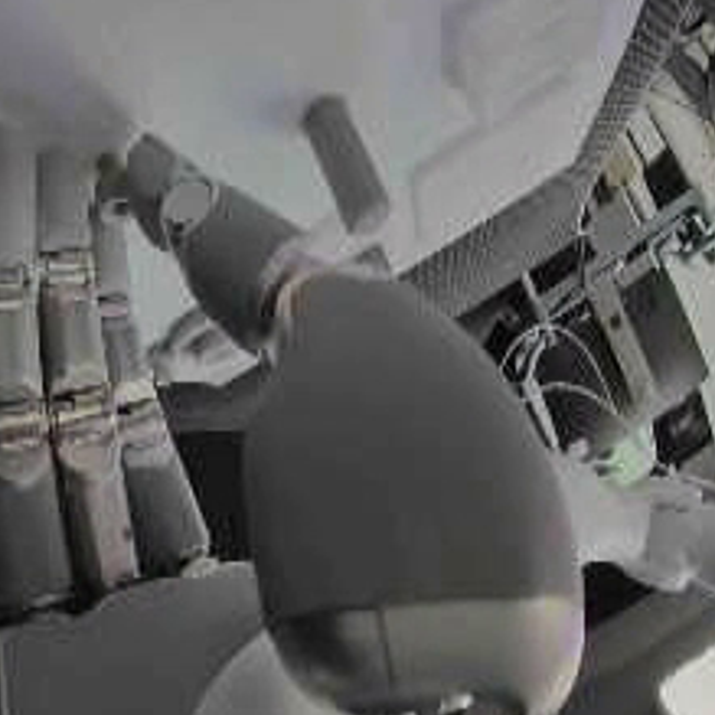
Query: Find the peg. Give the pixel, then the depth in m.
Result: (334, 158), 0.13 m
